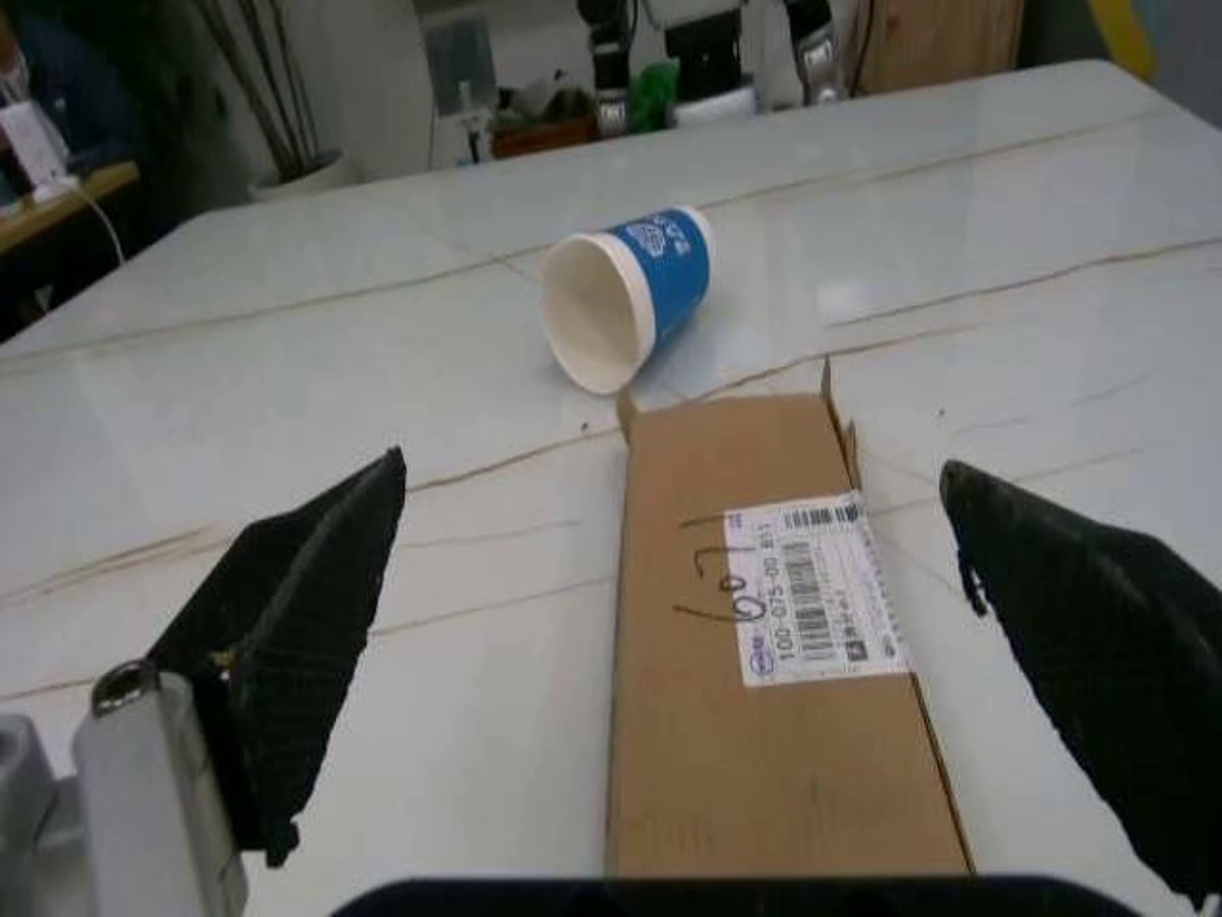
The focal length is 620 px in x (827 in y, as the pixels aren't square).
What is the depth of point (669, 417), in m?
0.314
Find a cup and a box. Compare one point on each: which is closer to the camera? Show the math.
Cup: at (623, 297), depth: about 39.9 cm
Box: at (774, 648), depth: about 21.3 cm
Compare the depths: 21.3 < 39.9
Closer: box
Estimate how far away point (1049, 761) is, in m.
0.207
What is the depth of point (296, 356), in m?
0.546
